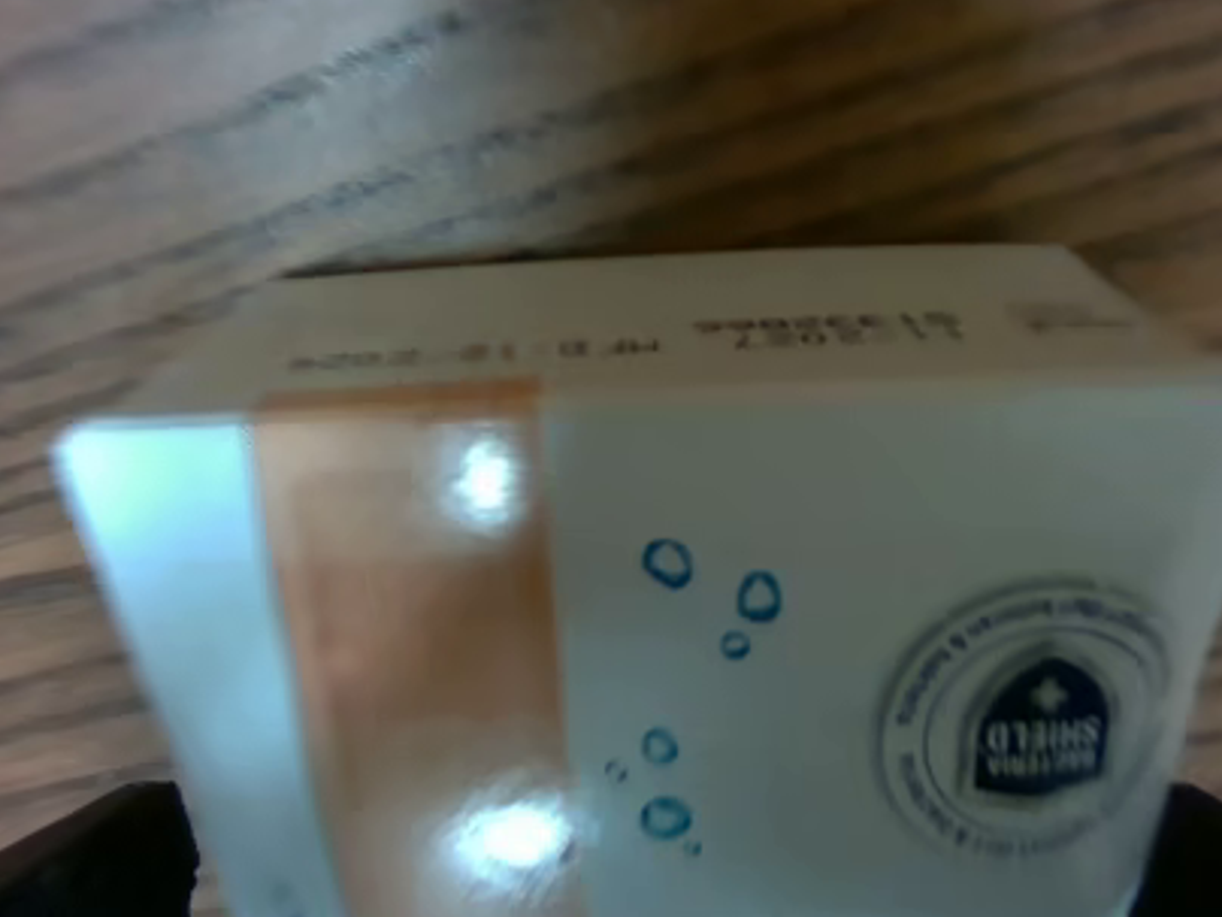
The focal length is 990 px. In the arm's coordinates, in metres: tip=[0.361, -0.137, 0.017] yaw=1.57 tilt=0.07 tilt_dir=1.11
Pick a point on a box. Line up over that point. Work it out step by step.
Box: at (663, 576)
Going straight down, the gripper lands at: (642, 840)
Gap right in the picture: about 0.001 m
Gap up in the picture: about 0.039 m
Picture right, in the arm's axes = (cos(yaw), sin(yaw)) = (cos(1.57), sin(1.57)) = (0.001, 1.000)
Picture up, in the arm's axes = (-sin(yaw), cos(yaw)) = (-1.000, 0.001)
Move = gap right * picture right + gap up * picture up = 0.001 * (0.001, 1.000) + 0.039 * (-1.000, 0.001) = (-0.039, 0.001) m
Goal = tip + move = (0.361, -0.137) + (-0.039, 0.001) = (0.322, -0.136) m
Distance to move = sqrt((-0.039)^2 + 0.001^2) = 0.039 m
Lined up already (within 0.02 m)? 0.039 >= 0.02, so no
